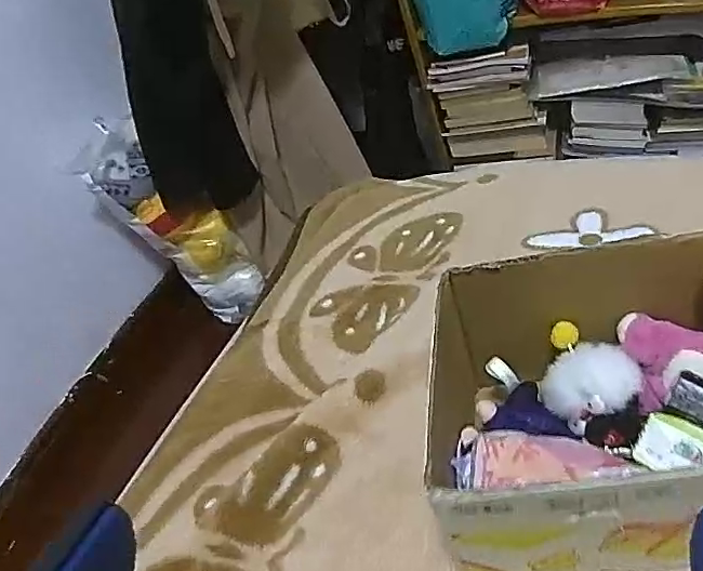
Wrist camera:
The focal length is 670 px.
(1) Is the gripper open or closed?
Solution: Open
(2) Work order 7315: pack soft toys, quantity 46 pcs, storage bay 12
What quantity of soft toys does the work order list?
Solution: 46 pcs
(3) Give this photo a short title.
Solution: Box of toys on a patterned blanket
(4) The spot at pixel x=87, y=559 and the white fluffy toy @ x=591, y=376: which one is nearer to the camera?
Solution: The spot at pixel x=87, y=559, I think.
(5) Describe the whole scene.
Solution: An open cardboard box holding soft toys and other small items sits on a beige and brown patterned cover. Behind it are shelves with stacks of books and papers. To the left, clothes and a plastic bag hang near a pale wall.
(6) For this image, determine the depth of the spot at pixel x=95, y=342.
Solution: Maybe 129.3 centimeters.
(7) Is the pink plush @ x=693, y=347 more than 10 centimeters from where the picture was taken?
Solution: yes
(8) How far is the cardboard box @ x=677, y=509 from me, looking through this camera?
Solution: About 25.7 centimeters from the camera.
